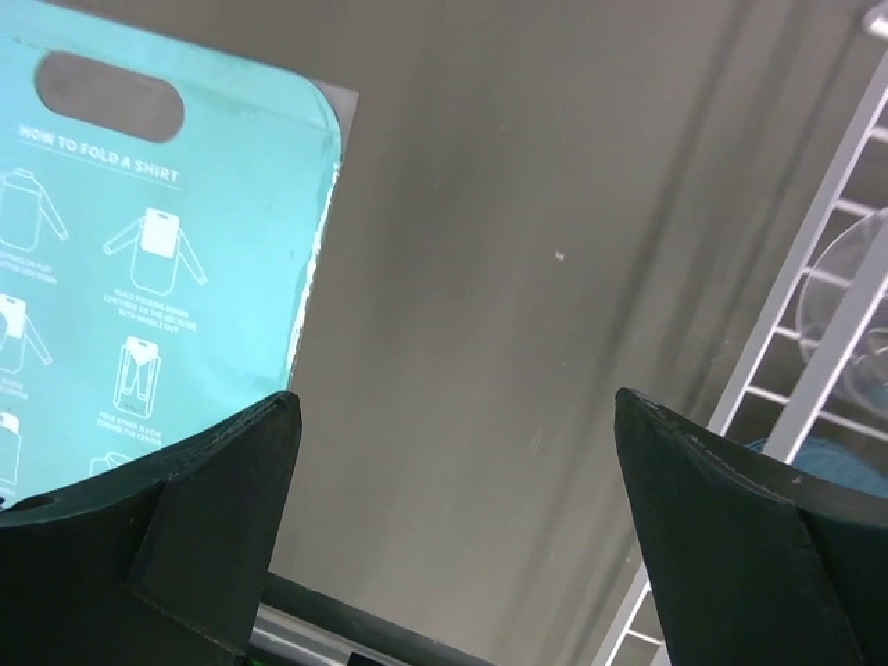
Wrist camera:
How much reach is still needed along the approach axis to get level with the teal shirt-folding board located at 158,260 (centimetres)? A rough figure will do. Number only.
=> 13
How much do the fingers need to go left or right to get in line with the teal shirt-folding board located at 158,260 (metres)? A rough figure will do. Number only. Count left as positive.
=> +0.16
